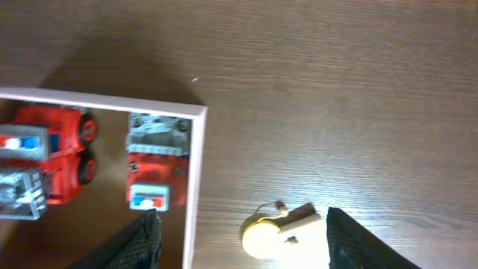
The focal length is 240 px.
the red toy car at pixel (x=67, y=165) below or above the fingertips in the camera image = above
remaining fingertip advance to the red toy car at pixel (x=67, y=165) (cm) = 12.1
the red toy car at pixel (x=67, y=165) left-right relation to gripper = left
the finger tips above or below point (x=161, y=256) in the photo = above
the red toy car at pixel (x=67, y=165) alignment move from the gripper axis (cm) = left: 16.1, down: 5.1
